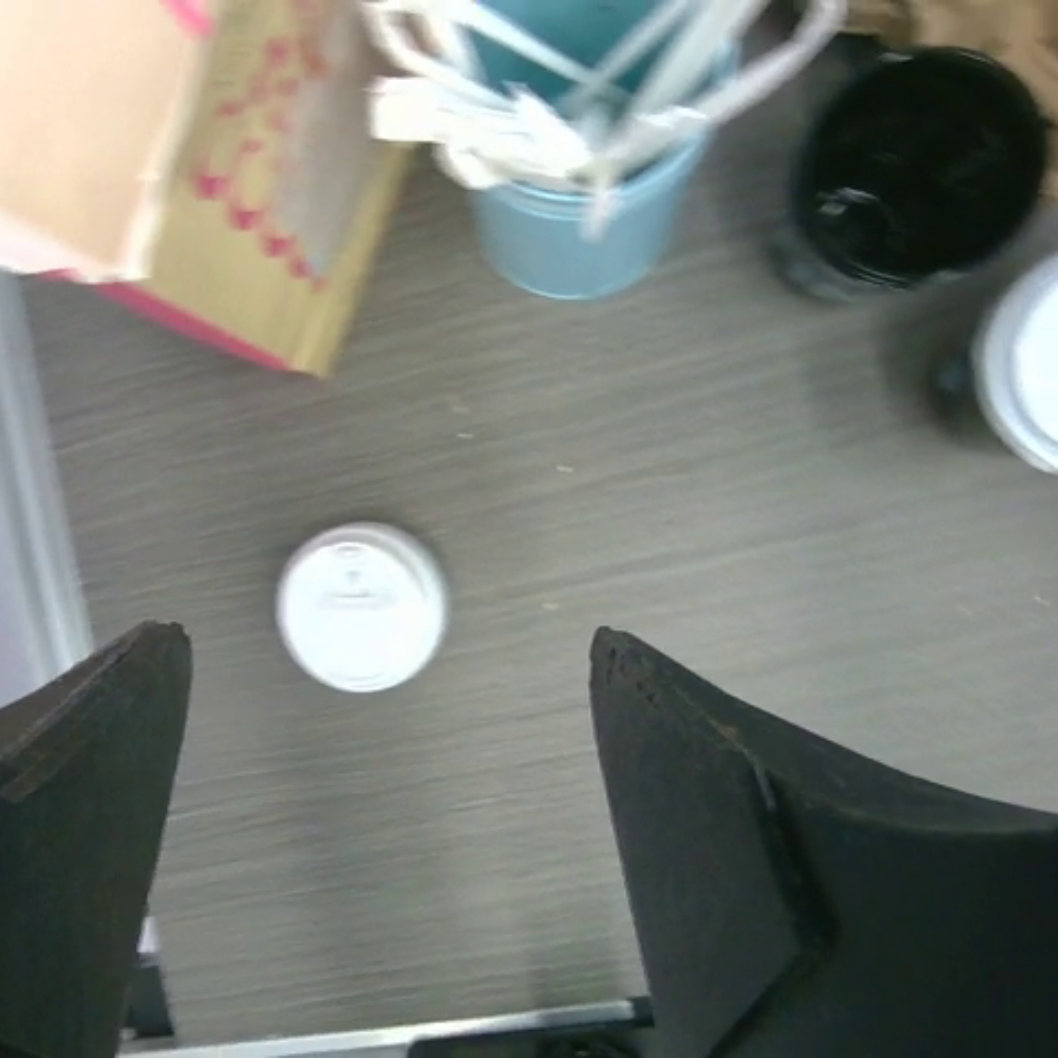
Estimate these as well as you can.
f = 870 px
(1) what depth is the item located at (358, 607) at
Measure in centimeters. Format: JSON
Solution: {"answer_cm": 45.5}
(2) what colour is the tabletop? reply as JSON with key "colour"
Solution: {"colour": "grey-brown"}
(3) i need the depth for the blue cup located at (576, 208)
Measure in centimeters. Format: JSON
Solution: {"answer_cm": 31.7}
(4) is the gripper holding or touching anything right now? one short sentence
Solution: No, the jaws are open and not holding anything.
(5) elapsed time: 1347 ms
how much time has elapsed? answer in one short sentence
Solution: The elapsed time is 1347 ms.
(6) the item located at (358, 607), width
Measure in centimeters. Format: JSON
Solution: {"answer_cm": 9.2}
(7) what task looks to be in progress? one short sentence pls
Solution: The gripper seems to be moving in to pick up the small round white object between its jaws.
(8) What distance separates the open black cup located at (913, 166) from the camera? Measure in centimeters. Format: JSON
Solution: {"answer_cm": 38.5}
